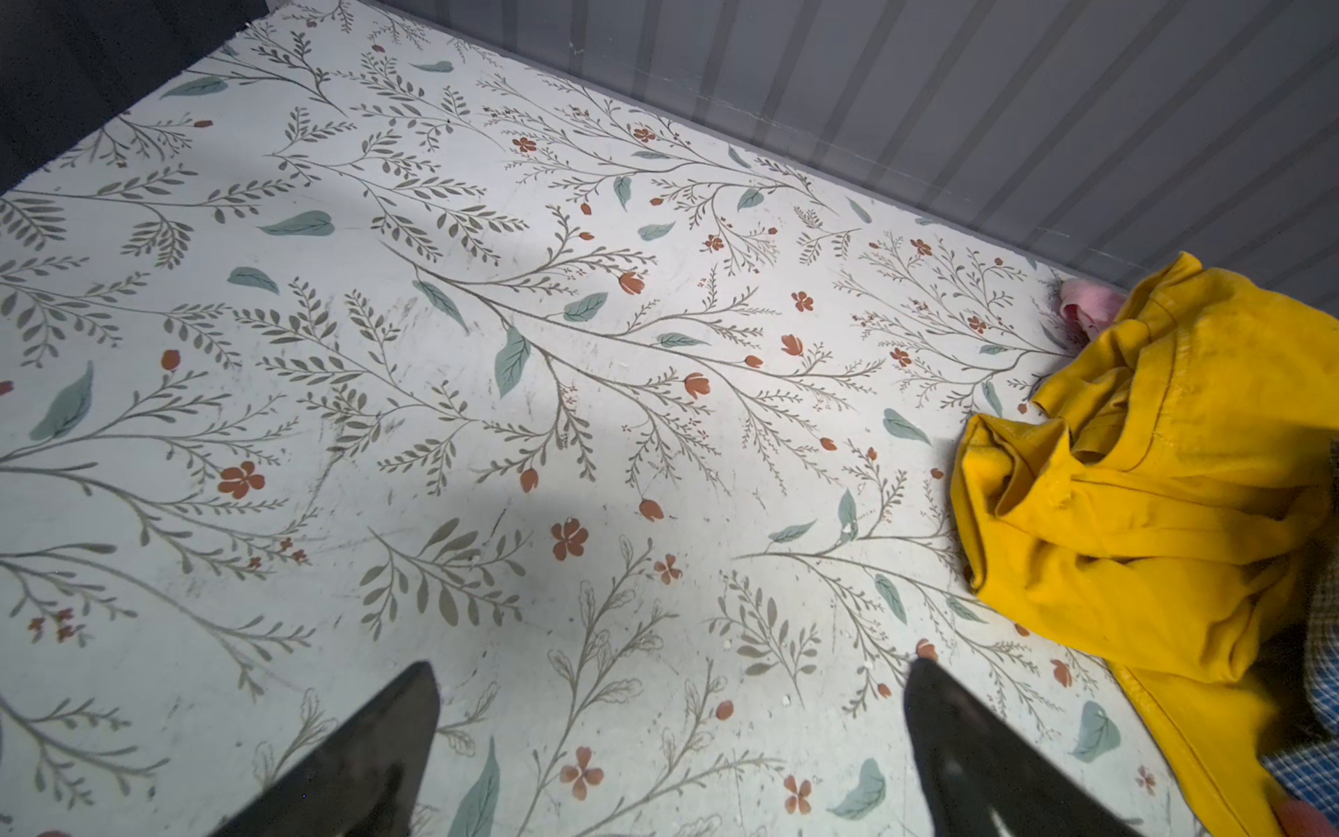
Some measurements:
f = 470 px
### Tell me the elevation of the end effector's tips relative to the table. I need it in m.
0.101

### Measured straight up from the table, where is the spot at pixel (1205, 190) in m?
0.075

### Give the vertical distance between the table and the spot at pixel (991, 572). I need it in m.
0.019

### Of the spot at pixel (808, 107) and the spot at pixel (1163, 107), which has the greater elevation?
spot at pixel (1163, 107)

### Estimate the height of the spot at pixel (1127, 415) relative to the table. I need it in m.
0.040

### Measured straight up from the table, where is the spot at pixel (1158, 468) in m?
0.038

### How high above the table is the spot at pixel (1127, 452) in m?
0.035

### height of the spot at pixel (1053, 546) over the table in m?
0.017

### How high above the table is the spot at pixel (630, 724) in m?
0.000

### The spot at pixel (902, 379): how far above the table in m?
0.000

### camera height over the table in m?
0.205

